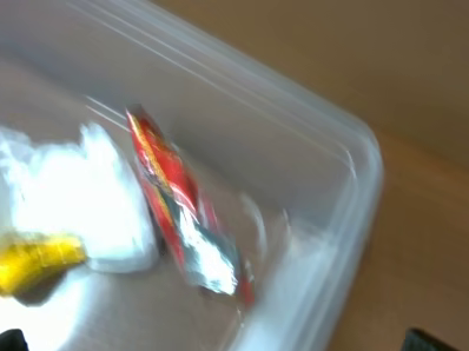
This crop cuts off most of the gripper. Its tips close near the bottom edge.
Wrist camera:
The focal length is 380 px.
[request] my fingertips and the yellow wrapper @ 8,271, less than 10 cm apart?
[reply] No
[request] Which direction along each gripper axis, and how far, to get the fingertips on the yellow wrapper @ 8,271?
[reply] Left: 11.7 cm; down: 5.2 cm; forward: 10.7 cm
